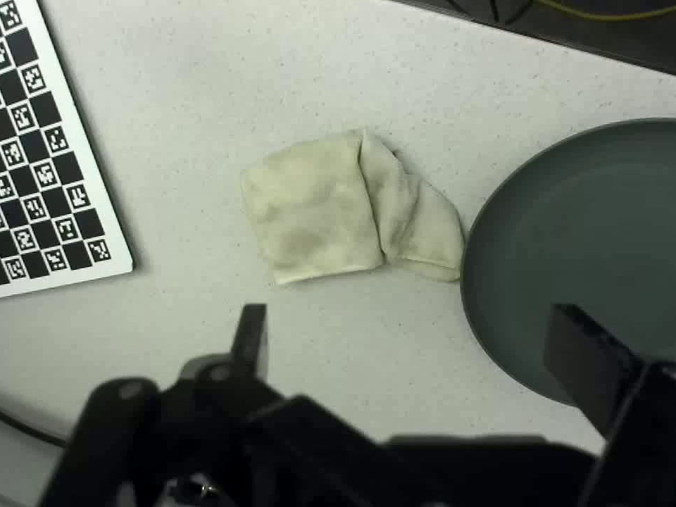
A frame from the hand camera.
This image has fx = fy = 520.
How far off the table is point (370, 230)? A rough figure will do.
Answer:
Approx. 1in
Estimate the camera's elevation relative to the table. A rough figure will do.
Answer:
Approx. 18in
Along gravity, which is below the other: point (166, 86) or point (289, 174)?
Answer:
Point (166, 86)
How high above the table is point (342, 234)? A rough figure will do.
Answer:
Approx. 1in
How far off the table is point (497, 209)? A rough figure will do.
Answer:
Approx. 1in
